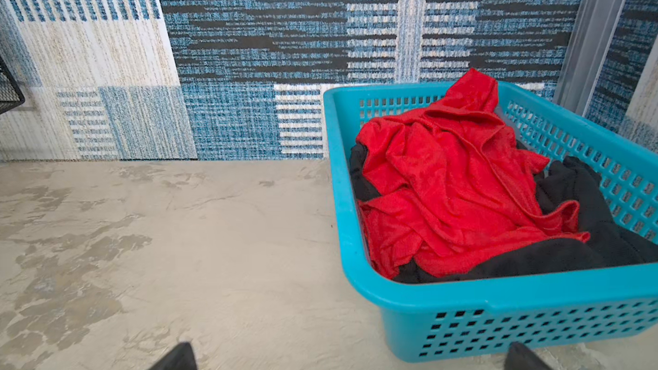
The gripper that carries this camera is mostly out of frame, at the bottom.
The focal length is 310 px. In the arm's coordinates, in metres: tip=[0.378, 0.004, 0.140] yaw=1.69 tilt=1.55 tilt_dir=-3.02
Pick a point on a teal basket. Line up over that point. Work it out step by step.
Teal basket: at (538, 296)
Spot straight below the gripper: below the image
Error right in the image ≈ 0.087 m
Error up in the image ≈ 0.044 m
Image right, in the arm's axes = (cos(yaw), sin(yaw)) = (cos(1.69), sin(1.69)) = (-0.119, 0.993)
Image up, in the arm's axes = (-sin(yaw), cos(yaw)) = (-0.993, -0.119)
Move = error right × image right + error up × image up = 0.087 × (-0.119, 0.993) + 0.044 × (-0.993, -0.119) = (-0.054, 0.081) m
New position = tip + move = (0.378, 0.004) + (-0.054, 0.081) = (0.324, 0.085) m
Distance to move = √((-0.054)² + 0.081²) = 0.097 m
Lined up before the move (within 0.02 m)? 0.097 ≥ 0.02, so no
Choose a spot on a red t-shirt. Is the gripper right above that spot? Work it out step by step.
Red t-shirt: at (440, 184)
Spot straight below the gripper: below the image
Error right in the image ≈ 0.077 m
Error up in the image ≈ 0.172 m
Image right, in the arm's axes = (cos(yaw), sin(yaw)) = (cos(1.69), sin(1.69)) = (-0.119, 0.993)
Image up, in the arm's axes = (-sin(yaw), cos(yaw)) = (-0.993, -0.119)
Move = error right × image right + error up × image up = 0.077 × (-0.119, 0.993) + 0.172 × (-0.993, -0.119) = (-0.180, 0.056) m
New position = tip + move = (0.378, 0.004) + (-0.180, 0.056) = (0.198, 0.060) m
Distance to move = √((-0.180)² + 0.056²) = 0.189 m
Lined up (within 0.02 m)? 0.189 ≥ 0.02, so no
